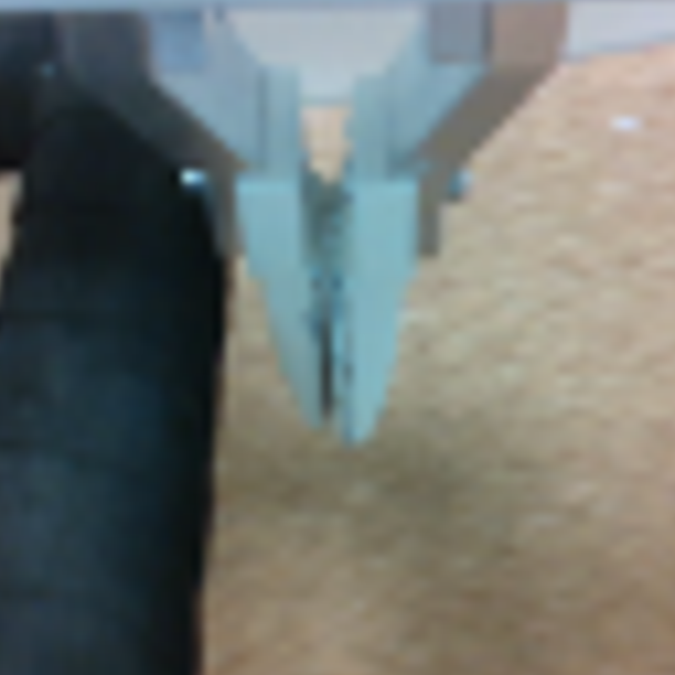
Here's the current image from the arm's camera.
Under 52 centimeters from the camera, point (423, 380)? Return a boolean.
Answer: true
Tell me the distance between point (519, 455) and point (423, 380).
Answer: The segment joining point (519, 455) and point (423, 380) has a length of 3.7 centimeters.
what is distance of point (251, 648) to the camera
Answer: Along the camera's viewing axis, point (251, 648) is 27.4 centimeters out.
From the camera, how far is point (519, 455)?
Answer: Along the camera's viewing axis, point (519, 455) is 29.6 centimeters out.
